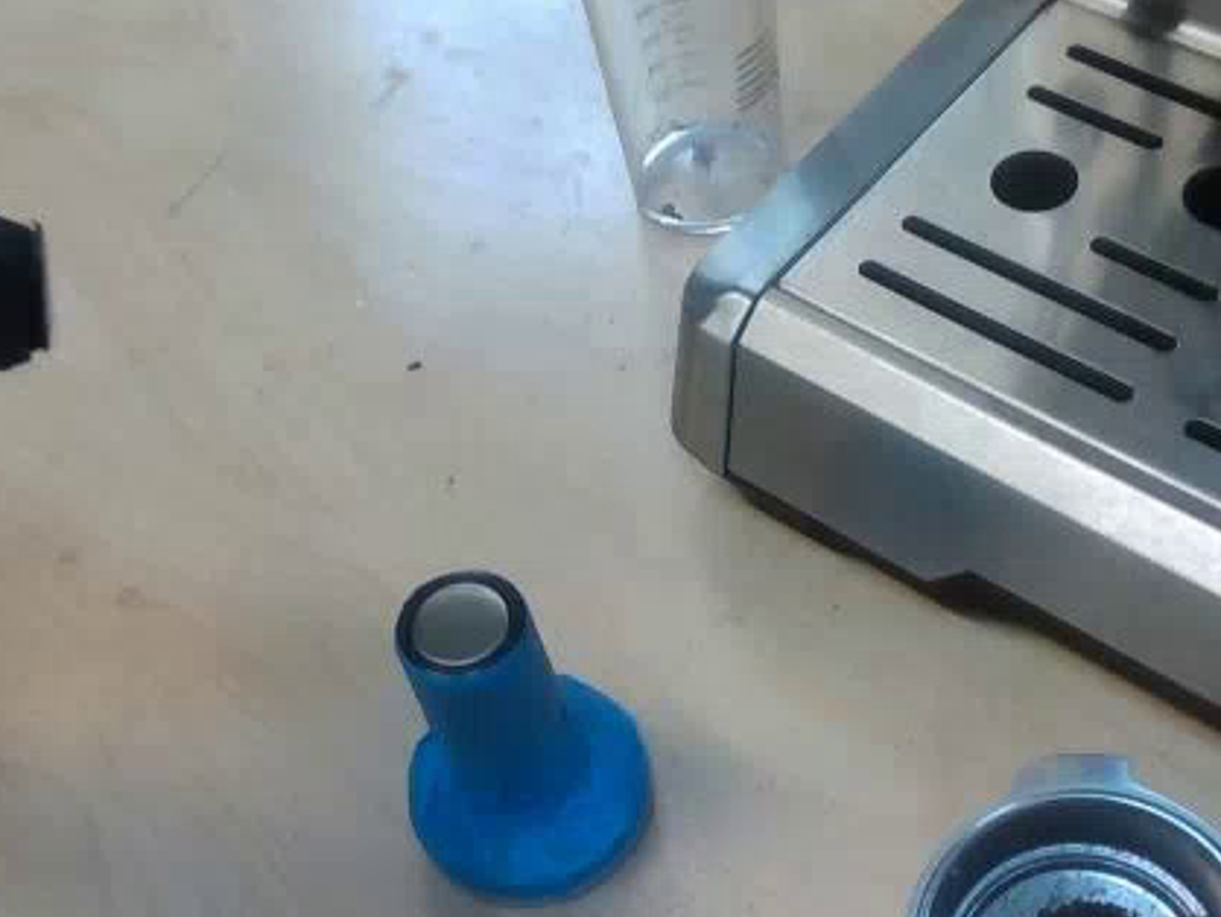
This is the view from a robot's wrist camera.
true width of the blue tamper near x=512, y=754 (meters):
0.046
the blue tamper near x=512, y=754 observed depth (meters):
0.343
